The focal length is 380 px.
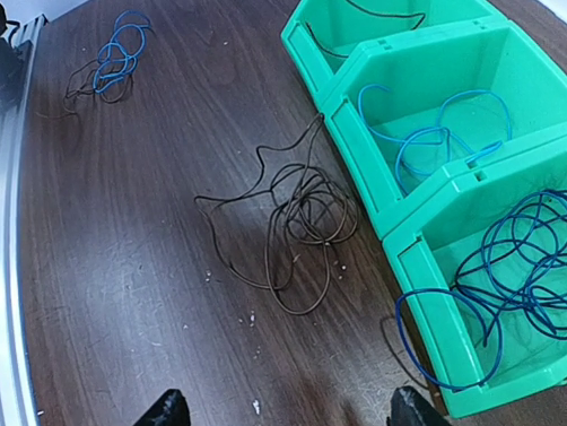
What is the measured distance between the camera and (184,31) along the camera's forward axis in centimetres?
45.2

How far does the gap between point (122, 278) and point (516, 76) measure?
1.207ft

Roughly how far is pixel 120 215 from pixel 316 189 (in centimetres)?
17.3

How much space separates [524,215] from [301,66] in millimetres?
224

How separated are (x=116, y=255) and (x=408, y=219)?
230mm

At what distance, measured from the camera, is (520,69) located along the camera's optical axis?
0.854 feet

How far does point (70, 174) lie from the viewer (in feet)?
1.176

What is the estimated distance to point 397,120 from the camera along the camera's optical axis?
317 millimetres

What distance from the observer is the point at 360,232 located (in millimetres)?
277

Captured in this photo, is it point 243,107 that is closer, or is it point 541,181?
point 541,181

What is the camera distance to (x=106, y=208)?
1.074 ft

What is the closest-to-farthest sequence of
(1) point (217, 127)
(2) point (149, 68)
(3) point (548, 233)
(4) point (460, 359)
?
(4) point (460, 359) → (3) point (548, 233) → (1) point (217, 127) → (2) point (149, 68)

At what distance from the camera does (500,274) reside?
0.783ft

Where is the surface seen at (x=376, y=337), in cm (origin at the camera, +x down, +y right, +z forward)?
(8.2, 6.1, 23.8)

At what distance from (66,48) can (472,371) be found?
25.77 inches

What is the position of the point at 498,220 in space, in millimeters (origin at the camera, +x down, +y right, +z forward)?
(6, 159, 253)

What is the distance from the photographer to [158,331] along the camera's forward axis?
263mm

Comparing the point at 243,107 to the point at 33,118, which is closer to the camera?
the point at 243,107

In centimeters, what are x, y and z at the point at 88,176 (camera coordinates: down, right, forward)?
(-3.6, -19.6, 35.1)

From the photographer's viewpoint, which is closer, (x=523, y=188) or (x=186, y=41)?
(x=523, y=188)

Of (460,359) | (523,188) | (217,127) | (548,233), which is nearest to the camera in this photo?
(460,359)

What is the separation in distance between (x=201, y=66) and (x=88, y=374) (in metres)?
0.333

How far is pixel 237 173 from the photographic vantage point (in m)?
0.321
